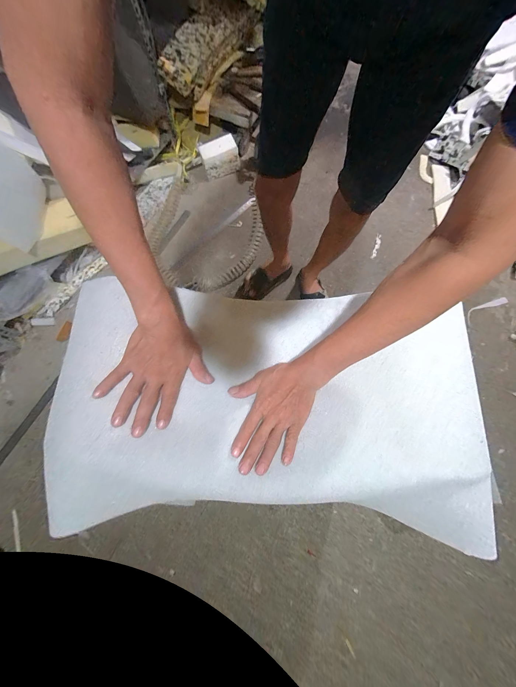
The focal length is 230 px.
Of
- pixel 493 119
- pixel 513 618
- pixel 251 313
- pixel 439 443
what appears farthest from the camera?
pixel 493 119

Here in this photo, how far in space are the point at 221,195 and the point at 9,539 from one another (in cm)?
165.1

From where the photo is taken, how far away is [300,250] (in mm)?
1123

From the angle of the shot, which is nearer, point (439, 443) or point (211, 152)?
point (439, 443)

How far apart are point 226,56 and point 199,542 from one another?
2053 millimetres

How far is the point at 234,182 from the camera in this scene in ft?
3.908

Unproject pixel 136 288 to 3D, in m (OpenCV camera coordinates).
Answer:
(-0.155, -0.071, 0.298)

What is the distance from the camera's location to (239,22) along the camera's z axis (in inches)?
41.85

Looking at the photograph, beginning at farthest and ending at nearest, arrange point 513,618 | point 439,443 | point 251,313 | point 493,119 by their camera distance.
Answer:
point 493,119 > point 513,618 > point 251,313 > point 439,443

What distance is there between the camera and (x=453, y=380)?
13.31 inches

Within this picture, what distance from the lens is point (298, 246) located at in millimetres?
1119

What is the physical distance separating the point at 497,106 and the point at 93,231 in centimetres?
187.6

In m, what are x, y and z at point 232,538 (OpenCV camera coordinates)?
(-0.090, 0.676, 0.807)

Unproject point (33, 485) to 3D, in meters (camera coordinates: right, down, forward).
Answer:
(-0.871, 0.552, 0.902)

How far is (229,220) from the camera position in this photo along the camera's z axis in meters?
1.156

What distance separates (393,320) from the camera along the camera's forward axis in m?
0.264

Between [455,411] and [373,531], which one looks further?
[373,531]

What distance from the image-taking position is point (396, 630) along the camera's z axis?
0.754 m

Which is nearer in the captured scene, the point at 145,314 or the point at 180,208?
the point at 145,314

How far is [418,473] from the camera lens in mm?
311

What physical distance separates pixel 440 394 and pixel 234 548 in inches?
33.99

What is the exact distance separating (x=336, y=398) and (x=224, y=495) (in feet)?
0.694

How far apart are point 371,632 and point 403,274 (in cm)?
114.8
